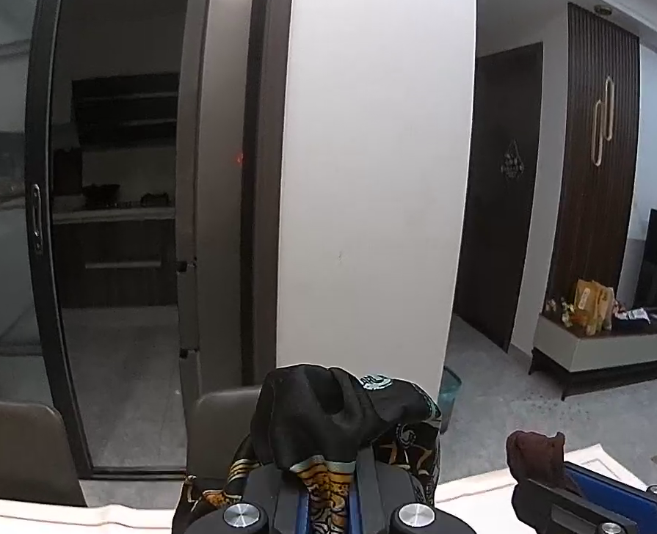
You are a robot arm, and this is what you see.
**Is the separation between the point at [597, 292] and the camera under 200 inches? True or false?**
True

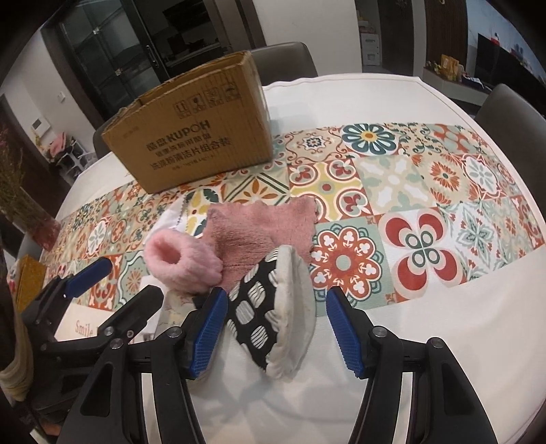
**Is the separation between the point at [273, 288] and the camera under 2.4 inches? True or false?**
False

